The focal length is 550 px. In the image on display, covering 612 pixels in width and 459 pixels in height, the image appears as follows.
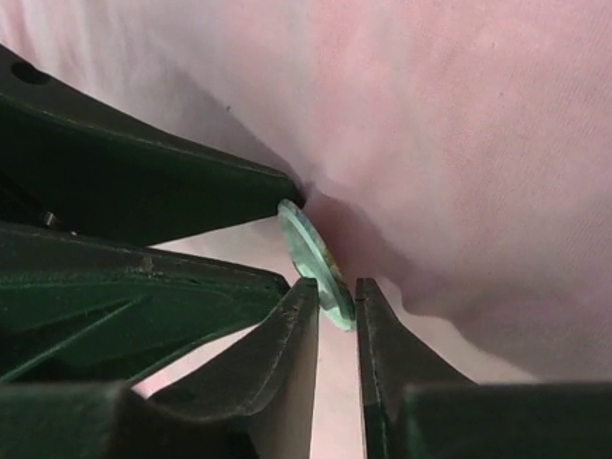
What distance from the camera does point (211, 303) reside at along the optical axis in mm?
140

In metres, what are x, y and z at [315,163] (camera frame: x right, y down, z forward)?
(0.003, -0.019, 0.156)

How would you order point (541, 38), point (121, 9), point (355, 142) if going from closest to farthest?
point (541, 38) < point (355, 142) < point (121, 9)

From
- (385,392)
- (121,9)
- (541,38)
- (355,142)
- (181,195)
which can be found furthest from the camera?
(121,9)

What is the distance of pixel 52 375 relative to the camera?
15.7 cm

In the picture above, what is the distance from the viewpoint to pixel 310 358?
0.408ft

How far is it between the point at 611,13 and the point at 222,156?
10.7 cm

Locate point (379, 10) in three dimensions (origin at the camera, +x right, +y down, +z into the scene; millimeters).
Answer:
(16, -48, 119)

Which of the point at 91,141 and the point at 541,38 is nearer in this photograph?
the point at 541,38

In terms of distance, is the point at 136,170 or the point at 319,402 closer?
the point at 136,170

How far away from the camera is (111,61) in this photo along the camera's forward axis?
0.226m

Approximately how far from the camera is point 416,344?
9.4 centimetres

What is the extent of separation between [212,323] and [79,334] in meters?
0.032

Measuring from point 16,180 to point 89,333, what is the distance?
0.054 m

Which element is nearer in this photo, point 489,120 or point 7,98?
point 489,120

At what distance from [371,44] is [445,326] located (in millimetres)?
74

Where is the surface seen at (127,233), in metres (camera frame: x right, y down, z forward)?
(-0.056, 0.001, 0.181)

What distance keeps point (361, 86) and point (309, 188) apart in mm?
40

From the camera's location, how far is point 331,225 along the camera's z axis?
16.2 centimetres

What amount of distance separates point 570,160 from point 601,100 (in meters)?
0.013

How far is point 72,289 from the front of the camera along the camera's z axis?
5.17 inches

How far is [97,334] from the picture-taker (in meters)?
0.147

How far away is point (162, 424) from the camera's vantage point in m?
0.042
